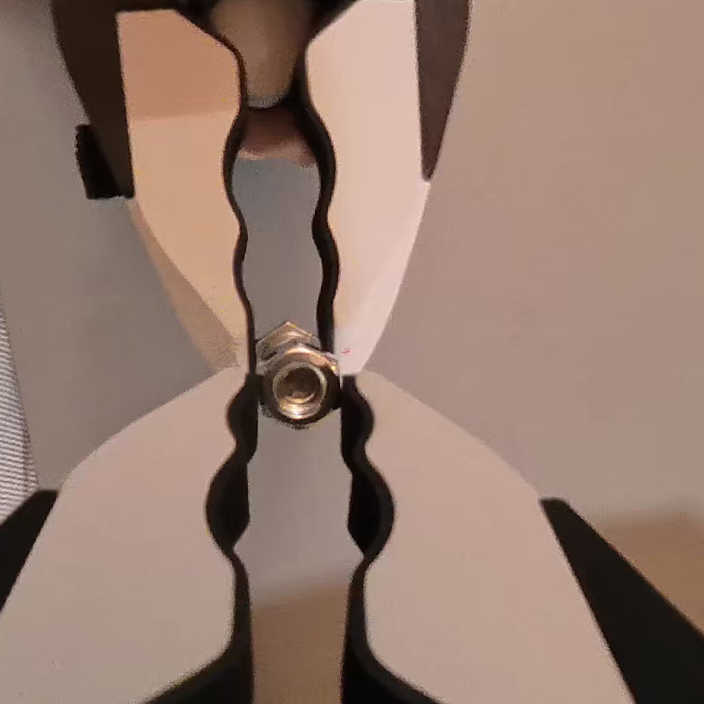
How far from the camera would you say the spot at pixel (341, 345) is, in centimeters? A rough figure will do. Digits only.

17

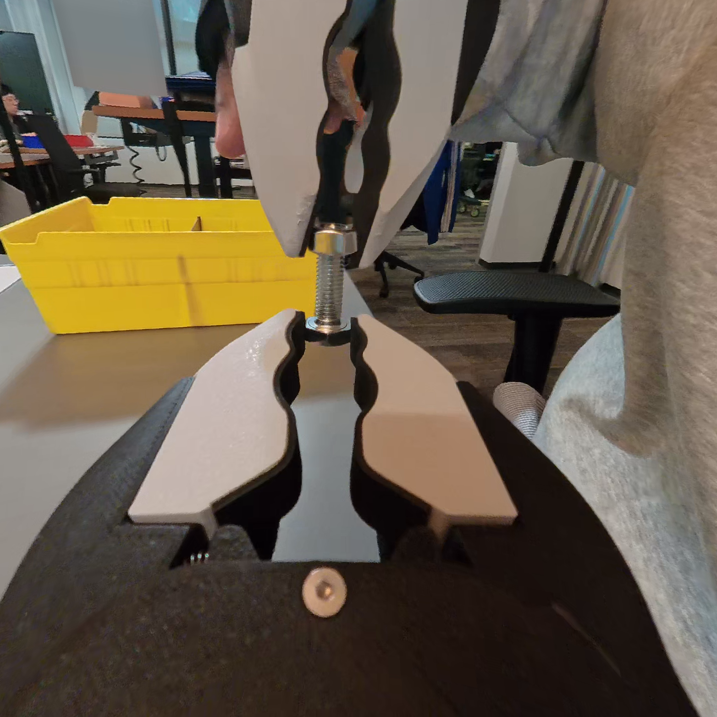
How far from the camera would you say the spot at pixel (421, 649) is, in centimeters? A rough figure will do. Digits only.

5

